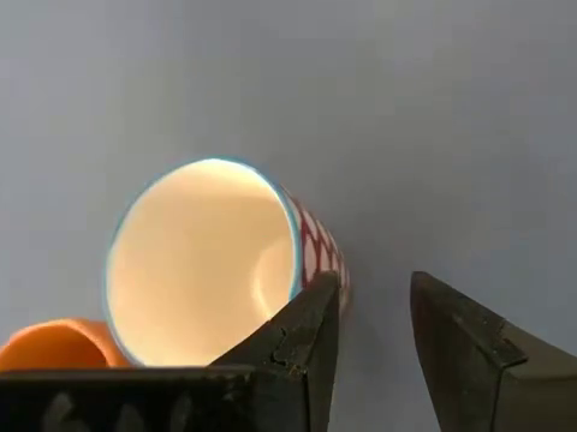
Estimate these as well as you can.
Can you tell how far the cup seen at (67,342) is from the camera?
It's about 18.4 cm away.
Estimate the sideways and vertical offset of the cup seen at (67,342) from the gripper's line of sight.
The move is 14.0 cm to the left and 6.3 cm down.
